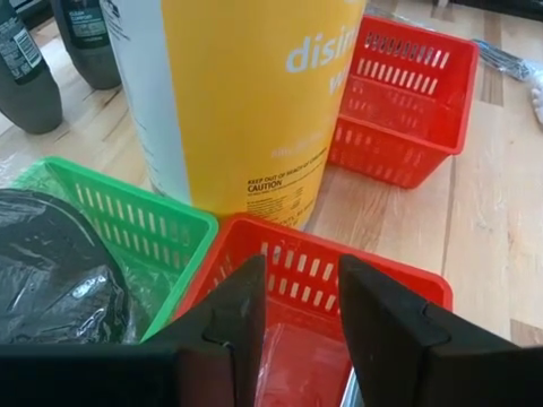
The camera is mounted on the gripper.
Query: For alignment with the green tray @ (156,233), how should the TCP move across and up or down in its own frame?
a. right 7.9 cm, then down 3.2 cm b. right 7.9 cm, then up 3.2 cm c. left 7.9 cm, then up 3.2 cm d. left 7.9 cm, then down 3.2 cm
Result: d
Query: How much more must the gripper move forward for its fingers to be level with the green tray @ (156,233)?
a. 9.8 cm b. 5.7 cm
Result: a
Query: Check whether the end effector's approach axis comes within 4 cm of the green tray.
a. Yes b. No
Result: b
